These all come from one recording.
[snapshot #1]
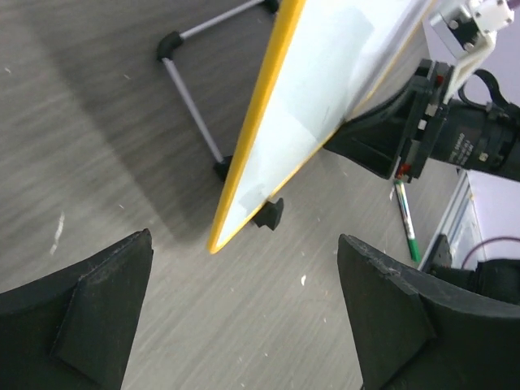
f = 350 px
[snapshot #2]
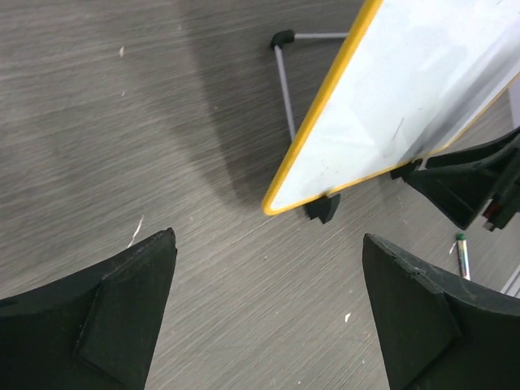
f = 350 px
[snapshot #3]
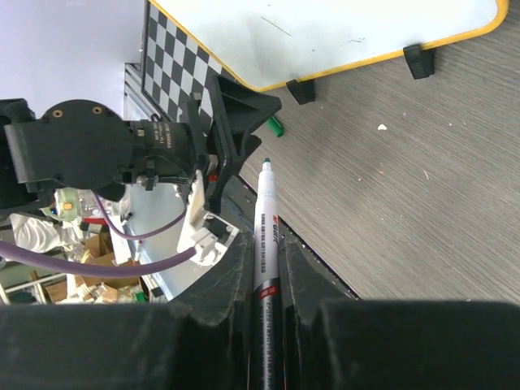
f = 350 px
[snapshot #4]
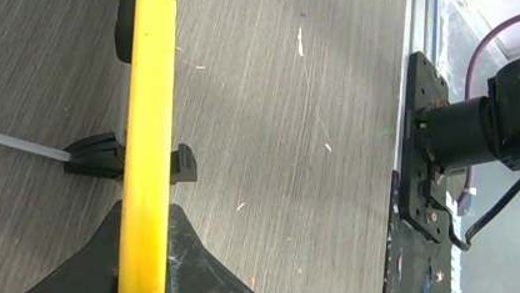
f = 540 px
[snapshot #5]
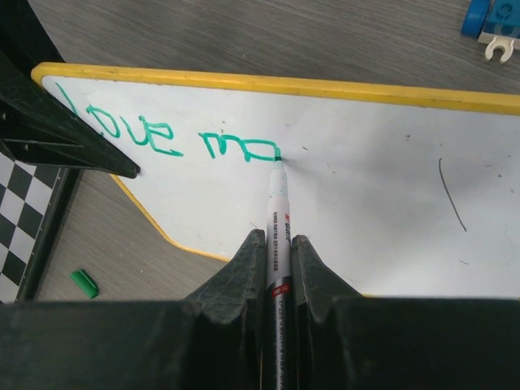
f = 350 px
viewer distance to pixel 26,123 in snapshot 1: 7.6 in
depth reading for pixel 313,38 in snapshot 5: 12.7 in
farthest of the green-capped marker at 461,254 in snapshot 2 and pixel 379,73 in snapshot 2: the green-capped marker at 461,254 in snapshot 2
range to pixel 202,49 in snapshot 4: 14.3 in
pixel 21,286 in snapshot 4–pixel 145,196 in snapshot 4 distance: 7.7 in
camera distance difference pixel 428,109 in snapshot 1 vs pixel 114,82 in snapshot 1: 2.5 in
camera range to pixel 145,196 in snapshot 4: 2.6 in
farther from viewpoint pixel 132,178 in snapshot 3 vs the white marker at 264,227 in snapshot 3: pixel 132,178 in snapshot 3
